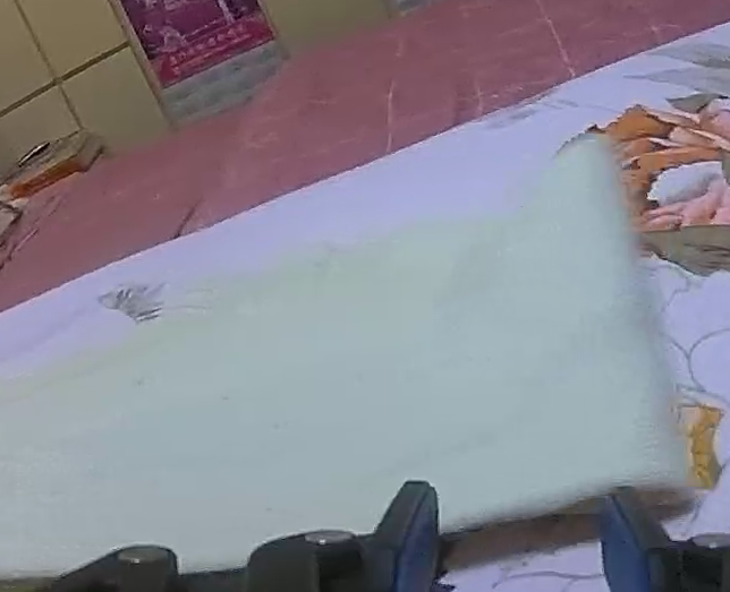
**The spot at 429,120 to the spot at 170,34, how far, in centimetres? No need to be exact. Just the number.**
160

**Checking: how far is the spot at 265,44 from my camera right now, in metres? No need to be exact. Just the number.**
2.63

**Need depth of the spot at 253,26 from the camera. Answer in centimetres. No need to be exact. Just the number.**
260

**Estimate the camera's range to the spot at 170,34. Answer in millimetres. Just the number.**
2610

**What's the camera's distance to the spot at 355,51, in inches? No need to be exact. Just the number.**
75

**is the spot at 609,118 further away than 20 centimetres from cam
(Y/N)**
Y.

